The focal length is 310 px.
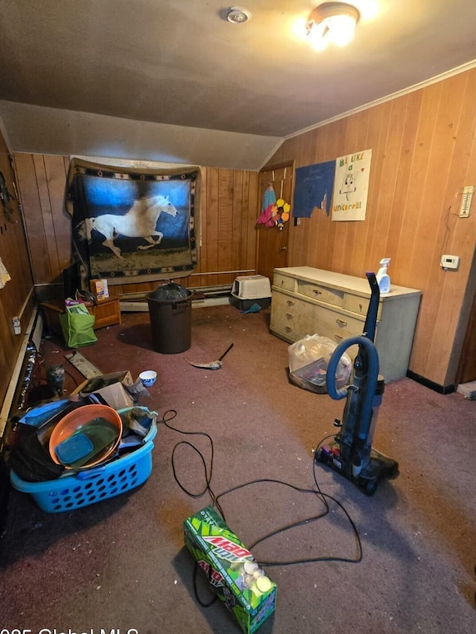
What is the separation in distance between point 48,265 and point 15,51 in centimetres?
232

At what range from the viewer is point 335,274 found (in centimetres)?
310

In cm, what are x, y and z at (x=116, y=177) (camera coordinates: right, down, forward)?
(-146, -168, 374)

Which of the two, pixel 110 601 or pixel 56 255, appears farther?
pixel 56 255

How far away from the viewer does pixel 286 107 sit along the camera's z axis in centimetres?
283

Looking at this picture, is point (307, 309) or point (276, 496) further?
point (307, 309)

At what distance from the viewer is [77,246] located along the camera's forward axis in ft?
12.2

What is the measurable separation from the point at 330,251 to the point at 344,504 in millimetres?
2473

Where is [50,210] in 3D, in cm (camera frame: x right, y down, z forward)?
(-219, -125, 363)

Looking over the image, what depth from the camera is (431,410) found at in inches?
86.1

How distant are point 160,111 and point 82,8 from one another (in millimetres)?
1559

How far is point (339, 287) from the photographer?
2586 mm

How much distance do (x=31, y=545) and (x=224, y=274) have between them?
3907mm

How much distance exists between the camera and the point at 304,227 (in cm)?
367

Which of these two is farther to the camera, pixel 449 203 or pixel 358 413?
pixel 449 203

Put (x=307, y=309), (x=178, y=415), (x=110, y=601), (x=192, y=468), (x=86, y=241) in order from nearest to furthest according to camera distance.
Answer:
(x=110, y=601) < (x=192, y=468) < (x=178, y=415) < (x=307, y=309) < (x=86, y=241)

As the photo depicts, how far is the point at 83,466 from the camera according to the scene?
132 cm

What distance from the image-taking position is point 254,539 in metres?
1.29

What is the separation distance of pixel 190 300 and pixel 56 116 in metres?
2.24

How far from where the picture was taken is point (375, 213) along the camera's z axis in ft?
9.03

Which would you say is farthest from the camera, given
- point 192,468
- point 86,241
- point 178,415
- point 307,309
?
point 86,241

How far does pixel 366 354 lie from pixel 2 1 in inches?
91.7

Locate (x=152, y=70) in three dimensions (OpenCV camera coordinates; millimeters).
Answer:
(-582, -1686, 2117)
